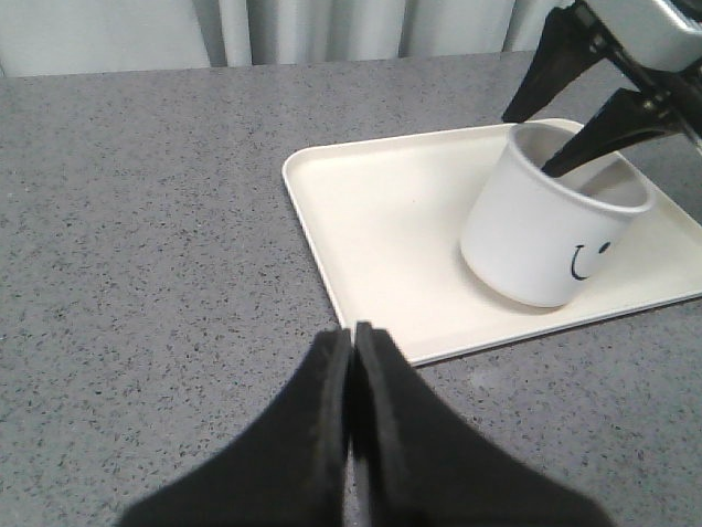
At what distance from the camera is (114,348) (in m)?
0.315

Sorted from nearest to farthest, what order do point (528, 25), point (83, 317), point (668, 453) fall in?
point (668, 453), point (83, 317), point (528, 25)

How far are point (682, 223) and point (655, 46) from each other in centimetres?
24.4

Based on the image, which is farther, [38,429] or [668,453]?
[668,453]

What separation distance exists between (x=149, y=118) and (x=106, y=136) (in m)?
0.042

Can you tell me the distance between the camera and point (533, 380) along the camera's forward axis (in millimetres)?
327

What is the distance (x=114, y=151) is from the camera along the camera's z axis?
1.453 ft

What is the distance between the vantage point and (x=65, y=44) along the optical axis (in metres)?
0.505

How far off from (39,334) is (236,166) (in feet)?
0.641

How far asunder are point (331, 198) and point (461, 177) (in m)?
0.117

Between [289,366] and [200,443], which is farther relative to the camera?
[289,366]

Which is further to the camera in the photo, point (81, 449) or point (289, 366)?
point (289, 366)

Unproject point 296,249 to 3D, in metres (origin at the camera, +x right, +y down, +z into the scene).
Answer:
(-0.039, -0.010, 0.384)

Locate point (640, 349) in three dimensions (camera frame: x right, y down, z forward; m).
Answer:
(0.185, 0.055, 0.350)

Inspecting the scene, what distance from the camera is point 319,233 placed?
395 mm

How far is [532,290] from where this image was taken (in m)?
0.336

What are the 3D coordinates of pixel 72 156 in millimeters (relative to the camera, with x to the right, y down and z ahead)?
(-223, -86, 433)

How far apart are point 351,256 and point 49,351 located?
0.632 feet

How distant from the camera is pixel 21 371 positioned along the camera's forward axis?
11.81 inches

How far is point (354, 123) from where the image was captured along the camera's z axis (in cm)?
50.8

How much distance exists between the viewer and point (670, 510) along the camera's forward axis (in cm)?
28.1

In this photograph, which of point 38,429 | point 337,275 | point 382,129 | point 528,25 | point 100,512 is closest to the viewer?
point 100,512

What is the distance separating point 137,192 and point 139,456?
210mm
